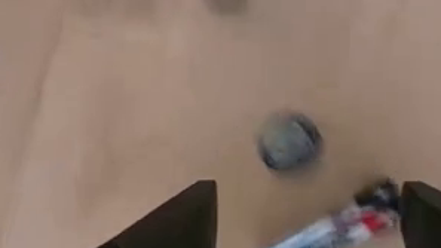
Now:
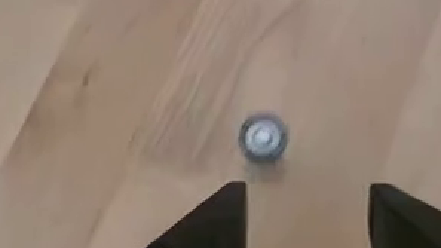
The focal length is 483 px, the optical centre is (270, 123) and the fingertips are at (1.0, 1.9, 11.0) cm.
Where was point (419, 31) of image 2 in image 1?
out of view
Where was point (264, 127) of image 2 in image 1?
out of view
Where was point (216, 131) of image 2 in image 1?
out of view
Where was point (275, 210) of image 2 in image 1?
[240, 49]
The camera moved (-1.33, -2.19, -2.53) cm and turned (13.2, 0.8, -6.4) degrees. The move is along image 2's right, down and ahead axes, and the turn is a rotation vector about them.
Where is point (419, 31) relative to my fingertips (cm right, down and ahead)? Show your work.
In image 1: out of view, so can't triangulate
Depth ≈ 19.9 cm
Right of the camera = (x − centre x) × depth / focal length = (419 − 270) × 19.9 / 483 = 6.1 cm
Down from the camera = (y − centre y) × depth / focal length = (31 − 123) × 19.9 / 483 = -3.8 cm
From the fingertips = (right, down, depth) − fingertips = (6.1, -3.8, 19.9) − (1.0, 1.9, 11.0) = (5.1, -5.7, 8.9) cm
Would closing now pinch that exact spot? no
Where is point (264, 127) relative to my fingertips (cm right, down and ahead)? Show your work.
In image 1: out of view, so can't triangulate
Depth ≈ 15.0 cm
Right of the camera = (x − centre x) × depth / focal length = (264 − 270) × 15.0 / 483 = -0.2 cm
Down from the camera = (y − centre y) × depth / focal length = (127 − 123) × 15.0 / 483 = 0.1 cm
From the fingertips = (right, down, depth) − fingertips = (-0.2, 0.1, 15.0) − (1.0, 1.9, 11.0) = (-1.2, -1.8, 4.0) cm
Would closing now pinch that exact spot? no
